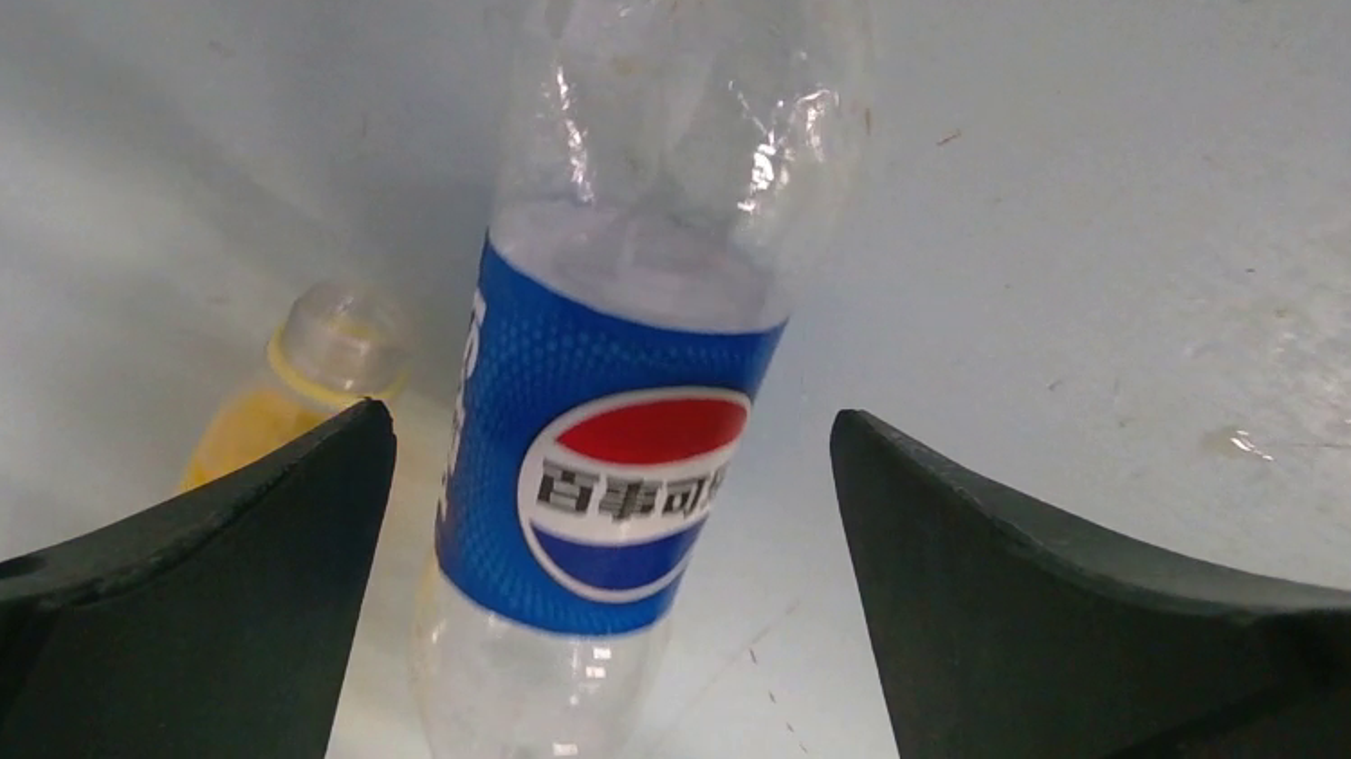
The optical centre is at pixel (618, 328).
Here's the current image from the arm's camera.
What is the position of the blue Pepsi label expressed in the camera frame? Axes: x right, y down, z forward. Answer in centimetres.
(-0.2, 1.3, 13.8)
